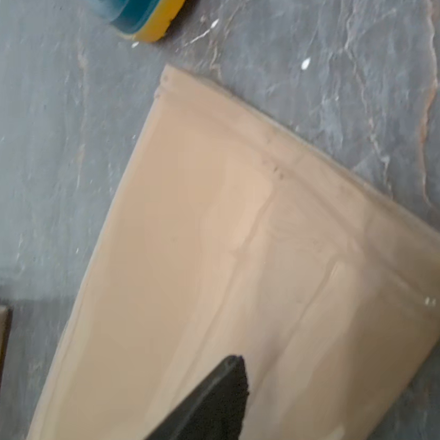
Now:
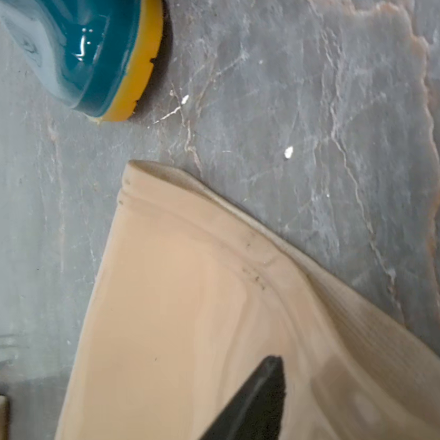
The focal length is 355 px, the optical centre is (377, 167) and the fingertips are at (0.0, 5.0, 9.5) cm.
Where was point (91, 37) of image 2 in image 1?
out of view
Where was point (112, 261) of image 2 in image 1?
[142, 152]
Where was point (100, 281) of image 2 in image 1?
[128, 174]
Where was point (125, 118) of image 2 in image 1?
[157, 39]
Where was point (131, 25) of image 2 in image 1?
out of view
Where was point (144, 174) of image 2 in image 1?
[181, 74]
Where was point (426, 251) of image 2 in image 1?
[417, 139]
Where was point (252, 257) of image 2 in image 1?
[271, 151]
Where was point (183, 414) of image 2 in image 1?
[193, 297]
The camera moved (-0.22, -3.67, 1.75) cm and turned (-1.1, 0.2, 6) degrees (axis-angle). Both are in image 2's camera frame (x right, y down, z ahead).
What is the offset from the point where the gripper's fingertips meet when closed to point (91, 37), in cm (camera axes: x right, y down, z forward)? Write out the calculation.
Match in image 1: out of view, so can't triangulate
Depth by eye ≈ 15.9 cm
Right of the camera ≈ -12.9 cm
Down from the camera ≈ -5.5 cm
Offset = (right, down, depth) - fingertips = (-12.9, -5.5, 15.9) - (0.0, 5.0, 9.5) = (-12.9, -10.5, 6.4) cm
Between the fingers? no
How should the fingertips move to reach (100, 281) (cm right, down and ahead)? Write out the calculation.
Match in image 1: (128, 174)
Lens distortion: small, but non-square pixels can throw off triangulation
Depth by eye ≈ 19.0 cm
Right of the camera ≈ -14.9 cm
Down from the camera ≈ 5.7 cm
Offset = (right, down, depth) - fingertips = (-14.9, 5.7, 19.0) - (0.0, 5.0, 9.5) = (-14.9, 0.7, 9.5) cm
Between the fingers? no
